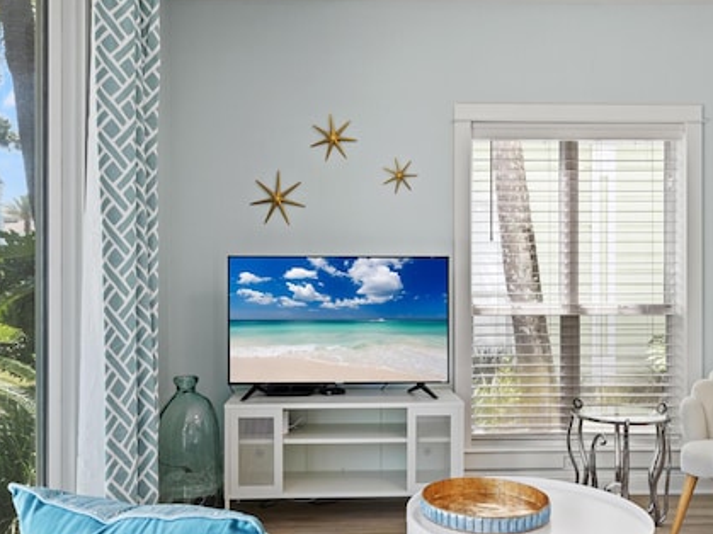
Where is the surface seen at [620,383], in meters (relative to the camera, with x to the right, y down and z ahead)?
(1.43, 0.63, 4.23)

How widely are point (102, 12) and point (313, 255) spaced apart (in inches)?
62.2

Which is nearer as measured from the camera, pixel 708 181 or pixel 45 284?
pixel 45 284

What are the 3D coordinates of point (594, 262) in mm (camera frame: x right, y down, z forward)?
(1288, -23, 4217)

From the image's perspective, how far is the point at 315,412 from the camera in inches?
158

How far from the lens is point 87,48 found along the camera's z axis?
3.01m

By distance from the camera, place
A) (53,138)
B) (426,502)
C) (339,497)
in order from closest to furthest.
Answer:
(426,502) → (53,138) → (339,497)

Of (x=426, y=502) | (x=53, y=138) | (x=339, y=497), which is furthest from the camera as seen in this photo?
(x=339, y=497)

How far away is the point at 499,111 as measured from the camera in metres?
4.13

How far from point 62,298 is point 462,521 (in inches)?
65.2

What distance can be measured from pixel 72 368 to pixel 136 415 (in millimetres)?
309

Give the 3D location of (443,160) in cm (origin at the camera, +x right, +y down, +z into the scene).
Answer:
(46, -56, 415)

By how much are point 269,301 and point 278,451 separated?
722 millimetres

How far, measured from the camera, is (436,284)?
392 centimetres

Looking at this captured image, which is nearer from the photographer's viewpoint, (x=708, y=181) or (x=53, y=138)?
(x=53, y=138)

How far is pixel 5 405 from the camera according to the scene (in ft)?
8.30

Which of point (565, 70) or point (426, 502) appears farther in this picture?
point (565, 70)

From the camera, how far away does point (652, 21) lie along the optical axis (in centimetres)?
419

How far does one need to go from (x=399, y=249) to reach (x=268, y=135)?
92cm

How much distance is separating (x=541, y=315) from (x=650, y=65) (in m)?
1.46

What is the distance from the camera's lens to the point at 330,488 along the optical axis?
12.4 ft

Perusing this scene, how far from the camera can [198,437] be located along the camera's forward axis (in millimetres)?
3744

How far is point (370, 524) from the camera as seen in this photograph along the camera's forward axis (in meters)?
3.72
